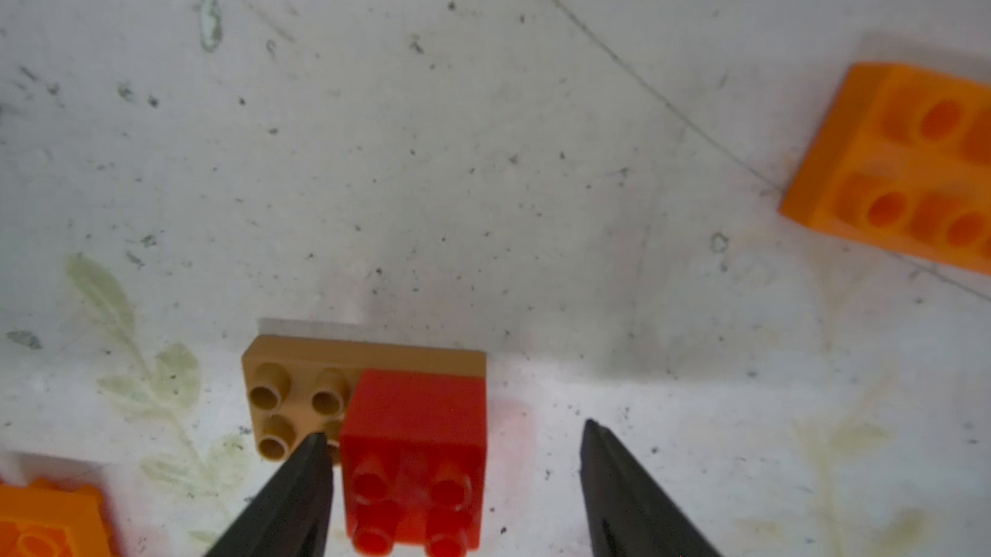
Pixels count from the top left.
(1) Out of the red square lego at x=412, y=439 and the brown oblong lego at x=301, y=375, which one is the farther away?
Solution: The brown oblong lego.
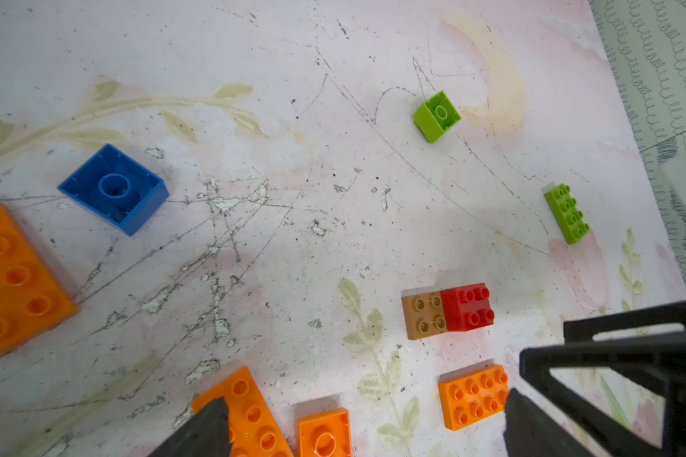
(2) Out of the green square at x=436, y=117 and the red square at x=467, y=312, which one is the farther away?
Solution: The green square.
